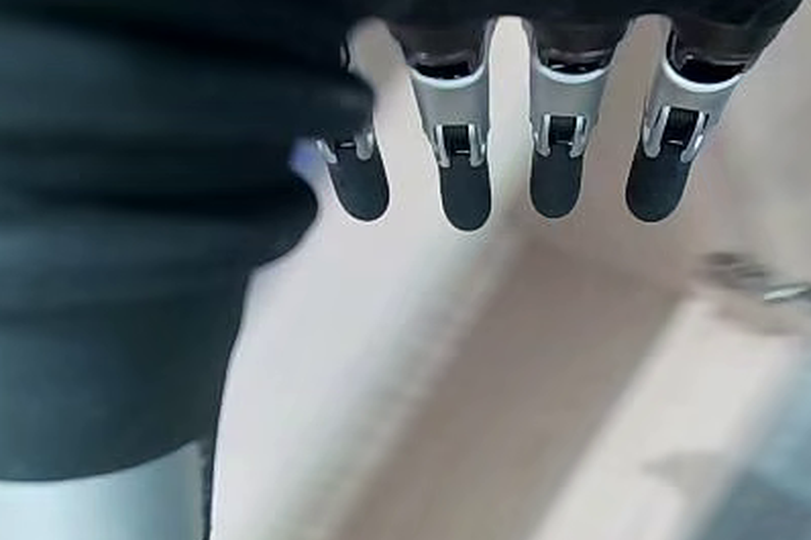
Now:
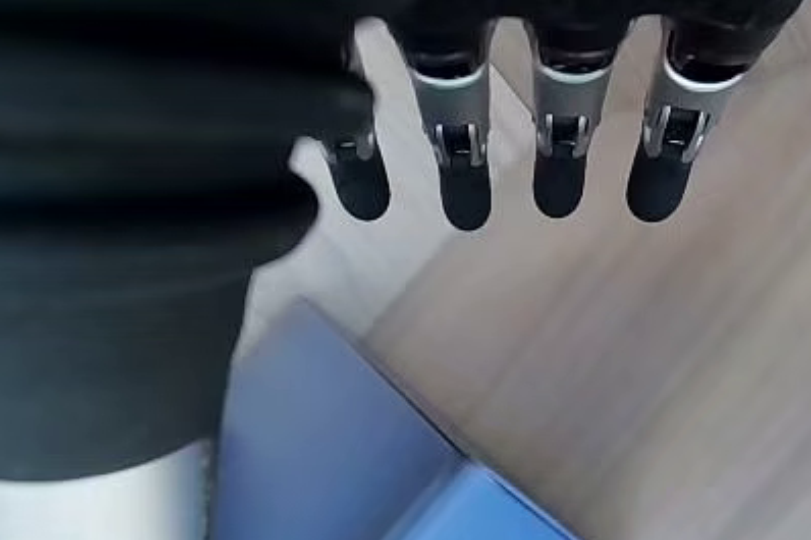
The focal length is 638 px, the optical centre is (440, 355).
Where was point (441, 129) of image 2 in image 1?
on the gripper
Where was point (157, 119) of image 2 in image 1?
on the gripper
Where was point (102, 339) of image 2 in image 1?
on the gripper
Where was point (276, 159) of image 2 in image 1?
on the gripper
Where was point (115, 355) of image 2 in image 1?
on the gripper
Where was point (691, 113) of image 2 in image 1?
on the gripper
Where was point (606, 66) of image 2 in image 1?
on the gripper
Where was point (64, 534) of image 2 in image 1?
on the gripper
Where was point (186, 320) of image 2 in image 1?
on the gripper
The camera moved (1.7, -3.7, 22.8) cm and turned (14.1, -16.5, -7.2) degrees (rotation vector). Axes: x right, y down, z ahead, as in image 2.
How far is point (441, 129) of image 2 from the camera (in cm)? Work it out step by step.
In image 1: it moves with the camera, so can't triangulate
Depth by eye ≈ 17.0 cm
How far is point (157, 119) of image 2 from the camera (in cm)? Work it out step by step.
In image 1: it moves with the camera, so can't triangulate
Depth by eye ≈ 4.4 cm
